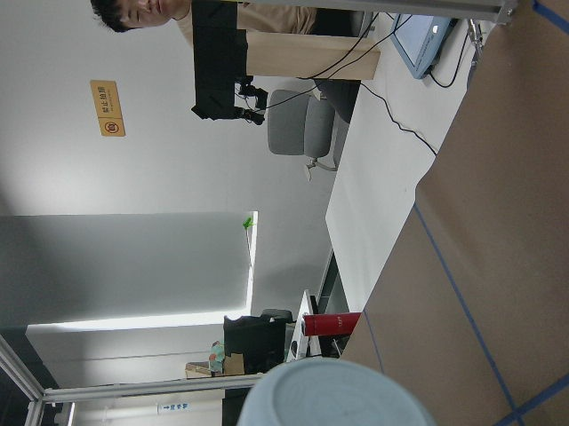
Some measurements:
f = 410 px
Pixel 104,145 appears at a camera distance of 9.2 feet.
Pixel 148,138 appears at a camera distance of 9.2 feet.
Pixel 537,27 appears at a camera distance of 1.6 feet.
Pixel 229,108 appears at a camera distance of 4.2 feet.
